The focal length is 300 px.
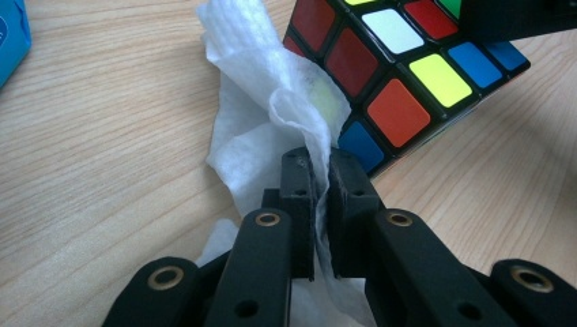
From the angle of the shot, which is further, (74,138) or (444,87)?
(74,138)

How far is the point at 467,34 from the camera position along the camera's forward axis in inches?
3.48

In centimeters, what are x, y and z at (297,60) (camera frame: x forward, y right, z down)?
(8.9, 0.3, -3.1)

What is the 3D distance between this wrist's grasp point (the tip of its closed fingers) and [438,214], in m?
0.059

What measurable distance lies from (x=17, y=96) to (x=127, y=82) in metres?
0.033

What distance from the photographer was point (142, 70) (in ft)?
0.383

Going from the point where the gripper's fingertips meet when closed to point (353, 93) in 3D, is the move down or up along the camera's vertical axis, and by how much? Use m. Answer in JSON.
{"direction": "up", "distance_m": 0.028}

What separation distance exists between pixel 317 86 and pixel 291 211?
0.138 ft

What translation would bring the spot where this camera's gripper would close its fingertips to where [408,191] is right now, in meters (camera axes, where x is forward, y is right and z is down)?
(0.015, 0.043, 0.004)

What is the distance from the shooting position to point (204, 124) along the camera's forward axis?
0.114m

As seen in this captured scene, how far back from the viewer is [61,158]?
0.093 metres

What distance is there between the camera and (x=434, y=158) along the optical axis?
0.142m

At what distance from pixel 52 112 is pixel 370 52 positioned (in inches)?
4.11

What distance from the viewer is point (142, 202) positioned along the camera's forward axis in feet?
0.310

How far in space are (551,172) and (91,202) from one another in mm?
221

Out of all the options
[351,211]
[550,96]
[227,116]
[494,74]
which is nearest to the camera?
[351,211]

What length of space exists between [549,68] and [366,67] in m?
0.228

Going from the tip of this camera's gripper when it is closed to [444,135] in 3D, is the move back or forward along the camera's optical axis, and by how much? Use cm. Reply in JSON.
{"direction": "forward", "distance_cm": 3.8}

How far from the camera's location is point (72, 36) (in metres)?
0.114

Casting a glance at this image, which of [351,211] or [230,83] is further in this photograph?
[230,83]

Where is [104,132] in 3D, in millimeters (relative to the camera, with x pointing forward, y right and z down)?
(101, -64, -11)

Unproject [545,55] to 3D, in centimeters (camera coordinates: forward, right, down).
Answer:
(22.8, 19.9, -8.5)

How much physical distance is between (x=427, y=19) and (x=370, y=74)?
27mm

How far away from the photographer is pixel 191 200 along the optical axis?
0.100m

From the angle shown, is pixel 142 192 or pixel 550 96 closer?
pixel 142 192

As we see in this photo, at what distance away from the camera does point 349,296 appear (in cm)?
6.9

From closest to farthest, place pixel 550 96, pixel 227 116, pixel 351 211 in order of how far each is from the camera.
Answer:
pixel 351 211 < pixel 227 116 < pixel 550 96
